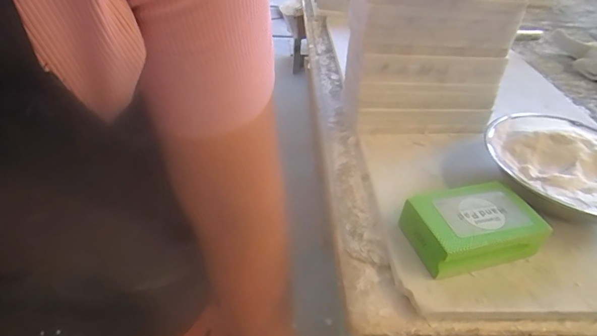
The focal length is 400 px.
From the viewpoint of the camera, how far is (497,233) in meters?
0.29

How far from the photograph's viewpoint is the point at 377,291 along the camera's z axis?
0.30 m

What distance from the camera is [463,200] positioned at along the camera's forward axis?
0.32m

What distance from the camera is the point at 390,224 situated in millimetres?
336

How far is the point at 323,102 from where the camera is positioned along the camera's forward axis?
51.2 centimetres

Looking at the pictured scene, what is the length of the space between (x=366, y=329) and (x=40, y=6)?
0.26 m

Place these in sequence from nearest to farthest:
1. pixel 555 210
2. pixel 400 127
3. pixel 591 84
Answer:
pixel 555 210
pixel 400 127
pixel 591 84

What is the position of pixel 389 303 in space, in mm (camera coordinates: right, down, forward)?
(66, 99, 294)

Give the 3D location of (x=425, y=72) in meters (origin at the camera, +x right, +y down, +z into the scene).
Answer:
(0.128, -0.097, 0.407)

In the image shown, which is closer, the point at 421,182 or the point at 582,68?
the point at 421,182

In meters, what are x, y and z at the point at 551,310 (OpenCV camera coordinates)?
(0.177, 0.099, 0.281)

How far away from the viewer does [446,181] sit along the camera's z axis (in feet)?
1.24

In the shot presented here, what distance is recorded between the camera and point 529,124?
15.61 inches

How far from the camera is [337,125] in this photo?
46.6 cm

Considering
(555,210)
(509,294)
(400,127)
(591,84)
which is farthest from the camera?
(591,84)

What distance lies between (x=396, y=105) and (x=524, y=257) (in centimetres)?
19.1

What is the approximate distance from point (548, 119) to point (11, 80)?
1.438ft

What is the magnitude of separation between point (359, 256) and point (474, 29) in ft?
0.81

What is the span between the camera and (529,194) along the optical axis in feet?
1.06

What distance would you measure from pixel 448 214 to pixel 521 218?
0.184 ft

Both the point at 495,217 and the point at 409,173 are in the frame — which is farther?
the point at 409,173

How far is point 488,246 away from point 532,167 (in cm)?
10.3

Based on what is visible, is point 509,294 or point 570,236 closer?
point 509,294
